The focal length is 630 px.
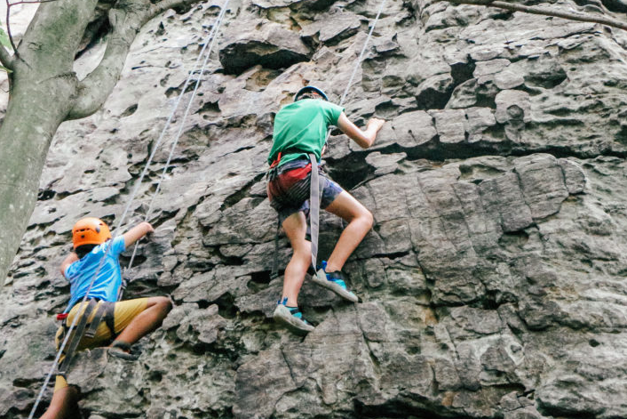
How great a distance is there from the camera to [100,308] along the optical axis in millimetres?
5285

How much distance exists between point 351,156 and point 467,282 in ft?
5.65

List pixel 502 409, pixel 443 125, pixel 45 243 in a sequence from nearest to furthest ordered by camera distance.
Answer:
pixel 502 409 → pixel 443 125 → pixel 45 243

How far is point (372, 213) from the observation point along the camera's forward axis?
518 centimetres

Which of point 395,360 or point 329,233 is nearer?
point 395,360

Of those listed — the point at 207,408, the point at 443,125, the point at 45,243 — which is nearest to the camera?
the point at 207,408

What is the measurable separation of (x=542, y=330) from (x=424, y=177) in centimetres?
165

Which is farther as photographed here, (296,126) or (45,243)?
(45,243)

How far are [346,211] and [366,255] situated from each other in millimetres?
386

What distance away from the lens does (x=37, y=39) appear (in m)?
3.57

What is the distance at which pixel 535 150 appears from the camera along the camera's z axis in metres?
5.09

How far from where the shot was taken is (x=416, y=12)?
23.5 feet

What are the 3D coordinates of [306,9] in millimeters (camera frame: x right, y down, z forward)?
(-77, -2517, 8040)

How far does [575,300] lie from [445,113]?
7.09 ft

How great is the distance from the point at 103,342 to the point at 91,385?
50cm

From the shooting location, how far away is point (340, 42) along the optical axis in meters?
7.46

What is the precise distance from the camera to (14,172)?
10.6 ft

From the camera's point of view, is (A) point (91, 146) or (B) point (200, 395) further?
(A) point (91, 146)

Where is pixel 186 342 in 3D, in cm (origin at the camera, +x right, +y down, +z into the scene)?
(-101, 106, 506)

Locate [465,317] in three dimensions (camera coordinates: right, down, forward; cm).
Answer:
(109, 77, 444)

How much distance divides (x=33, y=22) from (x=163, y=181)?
3327 mm

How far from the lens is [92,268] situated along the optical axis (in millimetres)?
5715

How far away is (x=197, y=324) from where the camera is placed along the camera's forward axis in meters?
5.13
